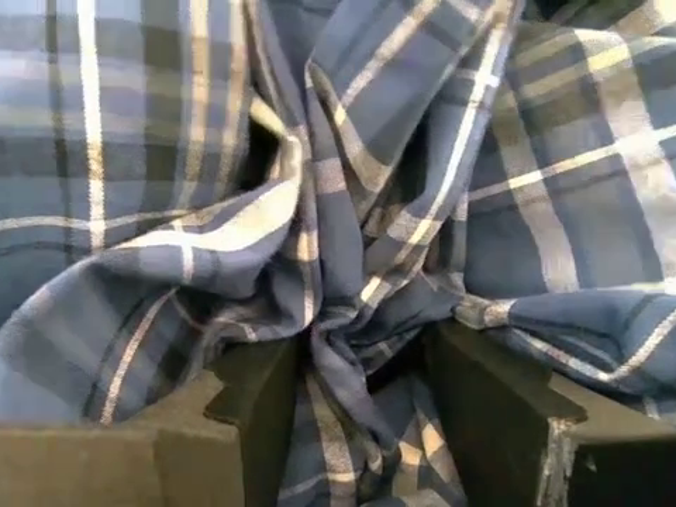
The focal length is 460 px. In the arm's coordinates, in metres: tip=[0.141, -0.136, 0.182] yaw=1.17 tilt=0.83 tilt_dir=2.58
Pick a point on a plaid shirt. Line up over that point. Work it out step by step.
Plaid shirt: pixel (340, 369)
Going straight down, the gripper lands at: (350, 336)
Gap right in the picture ≈ -0.007 m
Gap up in the picture ≈ -0.012 m
Picture right, in the arm's axes = (cos(yaw), sin(yaw)) = (cos(1.17), sin(1.17)) = (0.390, 0.921)
Picture up, in the arm's axes = (-sin(yaw), cos(yaw)) = (-0.921, 0.390)
Move = gap right · picture right + gap up · picture up = -0.007 · (0.390, 0.921) + (-0.012) · (-0.921, 0.390) = (0.008, -0.011) m
New position = tip + move = (0.141, -0.136) + (0.008, -0.011) = (0.149, -0.147) m
Length of the move = √(0.008² + (-0.011)²) = 0.014 m
Lined up before moving (within 0.02 m)? 0.014 < 0.02, so yes
